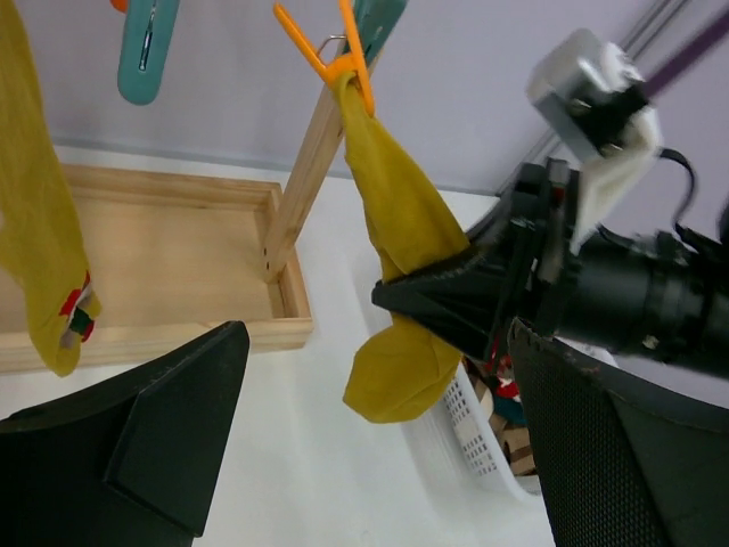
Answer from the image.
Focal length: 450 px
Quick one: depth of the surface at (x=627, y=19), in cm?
72cm.

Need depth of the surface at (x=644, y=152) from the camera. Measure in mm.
156mm.

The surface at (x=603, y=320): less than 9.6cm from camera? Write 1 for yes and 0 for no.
0

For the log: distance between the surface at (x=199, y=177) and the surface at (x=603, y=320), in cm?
52cm.

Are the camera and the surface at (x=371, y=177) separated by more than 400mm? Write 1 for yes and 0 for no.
0

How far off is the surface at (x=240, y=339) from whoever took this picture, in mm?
145mm.

